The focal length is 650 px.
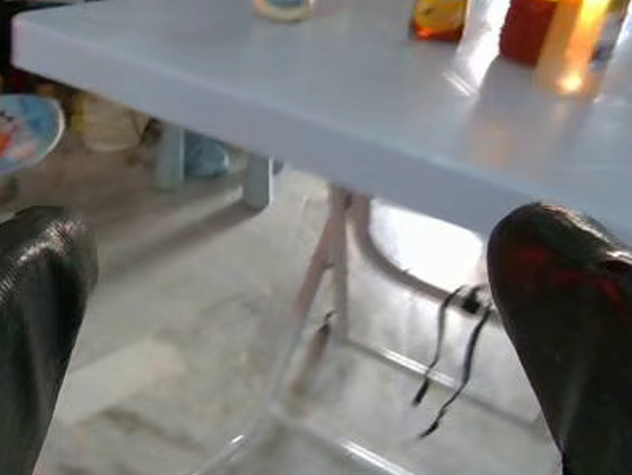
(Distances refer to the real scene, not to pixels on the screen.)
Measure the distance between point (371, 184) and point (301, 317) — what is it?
55.2cm

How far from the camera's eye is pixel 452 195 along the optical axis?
0.437 m

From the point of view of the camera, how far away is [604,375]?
0.077 metres

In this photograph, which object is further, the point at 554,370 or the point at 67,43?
the point at 67,43

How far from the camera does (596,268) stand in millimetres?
80

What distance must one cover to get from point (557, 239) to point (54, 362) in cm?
6.9

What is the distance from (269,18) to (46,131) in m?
0.710

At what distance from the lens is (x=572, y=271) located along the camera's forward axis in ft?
0.275

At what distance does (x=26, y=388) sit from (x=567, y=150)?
17.57 inches

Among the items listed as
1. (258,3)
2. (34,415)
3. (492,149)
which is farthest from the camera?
(258,3)

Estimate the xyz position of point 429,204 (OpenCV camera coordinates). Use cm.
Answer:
(7.5, -2.2, 44.8)

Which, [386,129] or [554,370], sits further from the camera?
[386,129]

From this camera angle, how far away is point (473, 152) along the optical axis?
0.438 meters

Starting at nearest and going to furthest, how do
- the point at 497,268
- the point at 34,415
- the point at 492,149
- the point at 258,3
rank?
the point at 34,415 < the point at 497,268 < the point at 492,149 < the point at 258,3

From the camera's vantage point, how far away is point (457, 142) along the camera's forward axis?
0.448m

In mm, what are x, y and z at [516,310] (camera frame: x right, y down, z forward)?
(29, 11, 100)

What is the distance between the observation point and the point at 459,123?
48.0 cm

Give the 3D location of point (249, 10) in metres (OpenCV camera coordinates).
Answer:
(-0.072, -0.245, 0.687)

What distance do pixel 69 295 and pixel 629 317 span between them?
70 millimetres

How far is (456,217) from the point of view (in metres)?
0.442

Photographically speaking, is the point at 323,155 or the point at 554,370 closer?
the point at 554,370

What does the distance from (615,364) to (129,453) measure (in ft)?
3.533

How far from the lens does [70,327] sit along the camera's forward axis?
92 millimetres
